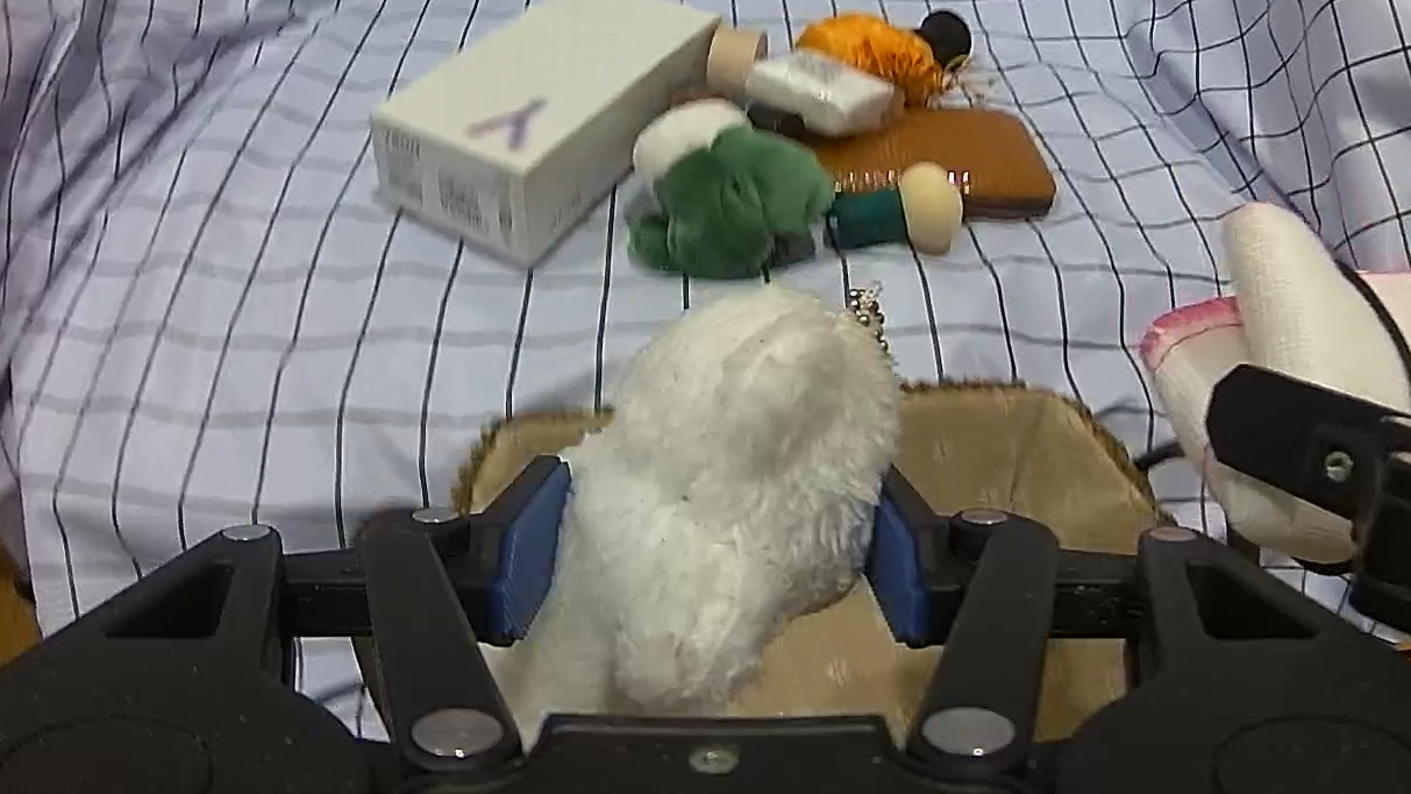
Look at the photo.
Swinging the camera right or left: which one points it more away from the tan furry basket at <1033, 462>?
Answer: left
If the wrist camera were aimed at the brown wallet at <964, 174>, which way should it pan to aim at the green plush frog at <726, 200>, left or right?
Answer: left
Which way should the camera turn, left or right, for the tan furry basket at <1033, 462> to still be visible after whatever is at the centre of the current view has left the frame?
Answer: right
